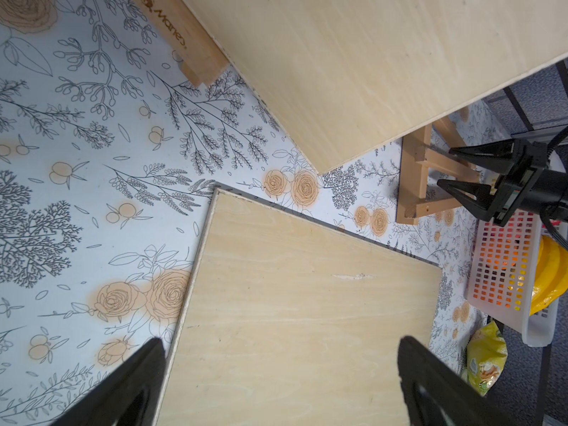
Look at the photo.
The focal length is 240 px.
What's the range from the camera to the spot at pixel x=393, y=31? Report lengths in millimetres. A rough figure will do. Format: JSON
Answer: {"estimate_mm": 139}
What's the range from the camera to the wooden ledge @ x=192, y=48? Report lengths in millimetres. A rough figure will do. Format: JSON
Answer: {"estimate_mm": 160}
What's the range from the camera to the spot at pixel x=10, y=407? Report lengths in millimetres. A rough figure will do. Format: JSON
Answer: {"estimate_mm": 159}
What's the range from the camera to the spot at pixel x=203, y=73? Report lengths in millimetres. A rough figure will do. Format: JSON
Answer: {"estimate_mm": 169}
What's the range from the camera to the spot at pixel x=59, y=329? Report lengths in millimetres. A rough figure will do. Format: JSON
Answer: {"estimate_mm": 171}
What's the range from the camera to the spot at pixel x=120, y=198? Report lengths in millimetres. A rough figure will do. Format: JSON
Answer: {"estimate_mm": 187}
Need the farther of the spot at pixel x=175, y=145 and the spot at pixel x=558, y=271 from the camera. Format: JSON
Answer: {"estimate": "spot at pixel x=558, y=271"}
